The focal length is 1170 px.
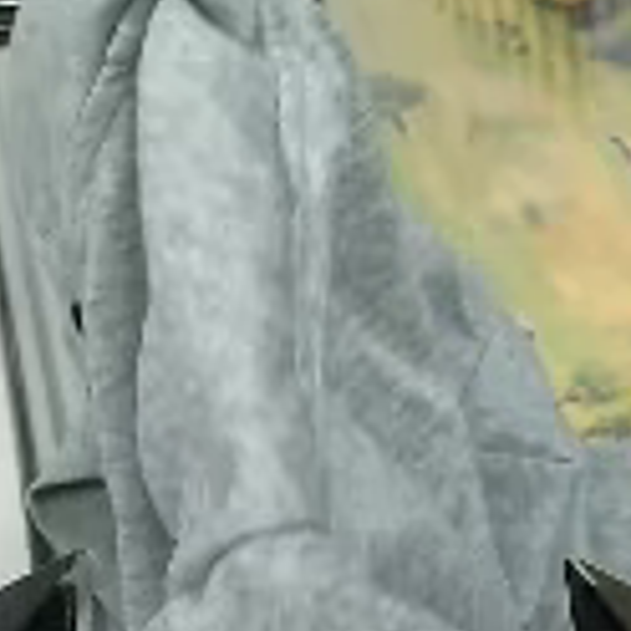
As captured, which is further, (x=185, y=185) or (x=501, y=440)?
(x=501, y=440)

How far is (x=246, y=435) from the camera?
21.1 cm

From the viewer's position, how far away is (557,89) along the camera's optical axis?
0.78 metres

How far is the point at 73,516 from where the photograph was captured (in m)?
0.54

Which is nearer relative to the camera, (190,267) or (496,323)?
(190,267)

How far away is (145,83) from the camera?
258mm

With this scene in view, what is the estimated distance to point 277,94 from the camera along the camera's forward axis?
0.873 ft

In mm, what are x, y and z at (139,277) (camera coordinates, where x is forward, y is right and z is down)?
(269, -40, -9)

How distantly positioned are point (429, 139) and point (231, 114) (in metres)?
0.51

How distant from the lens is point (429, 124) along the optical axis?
765 millimetres

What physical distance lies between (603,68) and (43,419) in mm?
429

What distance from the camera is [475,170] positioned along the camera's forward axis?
2.342 feet

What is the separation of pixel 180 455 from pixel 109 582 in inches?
12.07

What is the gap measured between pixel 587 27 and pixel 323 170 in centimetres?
61.6

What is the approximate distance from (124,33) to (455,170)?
45.6 cm

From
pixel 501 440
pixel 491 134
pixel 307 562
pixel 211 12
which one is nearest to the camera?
pixel 307 562

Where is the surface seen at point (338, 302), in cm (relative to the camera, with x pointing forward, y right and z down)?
(31.2, 0.6, -0.3)

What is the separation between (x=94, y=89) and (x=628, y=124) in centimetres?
51.4

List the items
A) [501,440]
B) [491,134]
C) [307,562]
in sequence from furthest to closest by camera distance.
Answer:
[491,134] > [501,440] > [307,562]

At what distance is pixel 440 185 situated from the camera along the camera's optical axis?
708 mm

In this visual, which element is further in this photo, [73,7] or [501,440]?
[501,440]

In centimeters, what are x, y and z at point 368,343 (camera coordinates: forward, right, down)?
(31.9, 1.5, 0.8)

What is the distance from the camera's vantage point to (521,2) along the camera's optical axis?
33.94 inches
